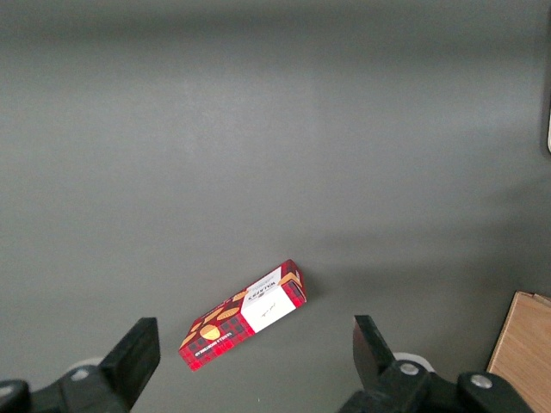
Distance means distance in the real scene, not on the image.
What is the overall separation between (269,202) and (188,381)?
14.09 inches

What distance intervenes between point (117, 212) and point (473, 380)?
568mm

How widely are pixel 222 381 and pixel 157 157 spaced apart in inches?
16.16

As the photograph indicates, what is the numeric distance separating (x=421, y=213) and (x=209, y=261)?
1.184ft

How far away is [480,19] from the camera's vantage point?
49.8cm

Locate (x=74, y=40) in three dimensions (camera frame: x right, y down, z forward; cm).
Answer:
(-31.6, -26.6, 51.6)

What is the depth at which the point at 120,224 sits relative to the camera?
56.0 centimetres

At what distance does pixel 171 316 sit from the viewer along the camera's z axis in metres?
0.584

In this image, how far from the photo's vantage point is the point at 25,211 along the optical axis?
560mm

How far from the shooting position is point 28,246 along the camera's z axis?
569 millimetres

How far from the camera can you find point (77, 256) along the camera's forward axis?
57.0 cm

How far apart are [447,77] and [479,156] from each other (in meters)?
0.133

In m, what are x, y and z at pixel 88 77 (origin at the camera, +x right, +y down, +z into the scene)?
(-0.300, -0.211, 0.525)

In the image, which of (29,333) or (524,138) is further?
(29,333)

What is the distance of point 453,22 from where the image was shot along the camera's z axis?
19.64 inches

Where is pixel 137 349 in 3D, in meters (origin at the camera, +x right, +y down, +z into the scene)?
(-0.051, 0.050, 0.120)

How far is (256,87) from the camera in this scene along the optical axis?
1.710ft

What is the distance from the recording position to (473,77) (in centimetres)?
51.3

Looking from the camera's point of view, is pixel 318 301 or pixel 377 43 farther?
pixel 318 301

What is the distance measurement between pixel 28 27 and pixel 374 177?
58.8 cm

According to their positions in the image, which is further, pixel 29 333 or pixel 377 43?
pixel 29 333
